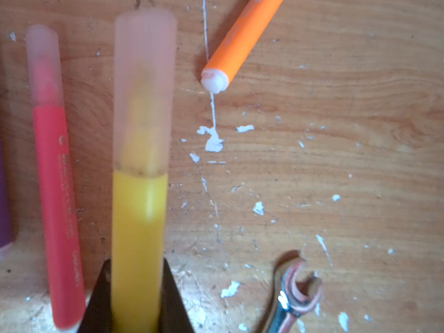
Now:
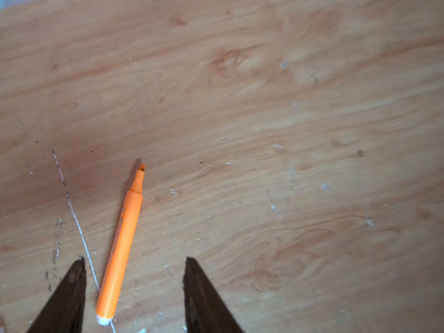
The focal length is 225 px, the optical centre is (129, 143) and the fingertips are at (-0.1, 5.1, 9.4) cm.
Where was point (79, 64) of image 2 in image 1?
out of view
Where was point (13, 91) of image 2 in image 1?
out of view
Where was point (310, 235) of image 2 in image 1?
out of view
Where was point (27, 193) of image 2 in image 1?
out of view
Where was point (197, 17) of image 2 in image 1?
out of view
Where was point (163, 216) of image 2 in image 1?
[317, 6]
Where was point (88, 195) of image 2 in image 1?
out of view
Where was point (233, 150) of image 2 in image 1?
out of view
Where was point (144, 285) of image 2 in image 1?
[267, 75]
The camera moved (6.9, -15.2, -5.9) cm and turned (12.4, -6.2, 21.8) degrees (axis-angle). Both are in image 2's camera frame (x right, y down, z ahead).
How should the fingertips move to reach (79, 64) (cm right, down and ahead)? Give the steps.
In image 1: out of view, so can't triangulate
Estimated depth ≈ 25.5 cm
Right of the camera ≈ -5.7 cm
Down from the camera ≈ -8.3 cm
Offset = (right, down, depth) − fingertips = (-5.7, -8.3, 25.5) − (-0.1, 5.1, 9.4) = (-5.6, -13.4, 16.1) cm
Between the fingers? no
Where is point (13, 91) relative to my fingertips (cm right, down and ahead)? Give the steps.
In image 1: out of view, so can't triangulate
Estimated depth ≈ 25.1 cm
Right of the camera ≈ -13.0 cm
Down from the camera ≈ -5.4 cm
Offset = (right, down, depth) − fingertips = (-13.0, -5.4, 25.1) − (-0.1, 5.1, 9.4) = (-12.9, -10.5, 15.7) cm
Between the fingers? no
